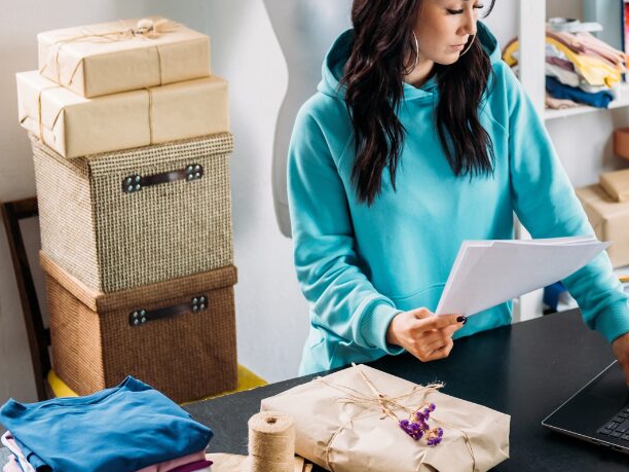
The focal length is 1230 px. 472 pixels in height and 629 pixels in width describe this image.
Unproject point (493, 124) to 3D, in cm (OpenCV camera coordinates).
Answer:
(33, -20, 223)

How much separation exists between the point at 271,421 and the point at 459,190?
0.74 metres

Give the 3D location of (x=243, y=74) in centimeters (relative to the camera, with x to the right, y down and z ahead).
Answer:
(-19, -43, 328)

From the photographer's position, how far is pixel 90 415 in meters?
1.71

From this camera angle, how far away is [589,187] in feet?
12.5

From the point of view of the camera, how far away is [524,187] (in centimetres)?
226

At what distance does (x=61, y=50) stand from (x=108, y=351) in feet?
2.21

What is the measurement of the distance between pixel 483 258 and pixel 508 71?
0.67 metres

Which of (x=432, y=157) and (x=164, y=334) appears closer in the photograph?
(x=432, y=157)

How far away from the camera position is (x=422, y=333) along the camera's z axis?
6.24 ft

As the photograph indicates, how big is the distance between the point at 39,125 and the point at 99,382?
1.93 feet

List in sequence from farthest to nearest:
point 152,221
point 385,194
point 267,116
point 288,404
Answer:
1. point 267,116
2. point 152,221
3. point 385,194
4. point 288,404

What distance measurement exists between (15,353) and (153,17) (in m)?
0.93

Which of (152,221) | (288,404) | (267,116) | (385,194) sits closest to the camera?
(288,404)

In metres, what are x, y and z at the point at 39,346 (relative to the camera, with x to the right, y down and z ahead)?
(-0.68, 0.27, 3.09)

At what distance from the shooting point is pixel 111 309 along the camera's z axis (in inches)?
109

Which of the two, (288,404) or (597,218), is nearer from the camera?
(288,404)

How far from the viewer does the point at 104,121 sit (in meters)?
2.65

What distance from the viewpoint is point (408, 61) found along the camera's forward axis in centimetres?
215

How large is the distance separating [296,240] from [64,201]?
0.83 metres

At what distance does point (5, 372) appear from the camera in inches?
126

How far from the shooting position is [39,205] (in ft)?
9.69

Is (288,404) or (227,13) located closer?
(288,404)
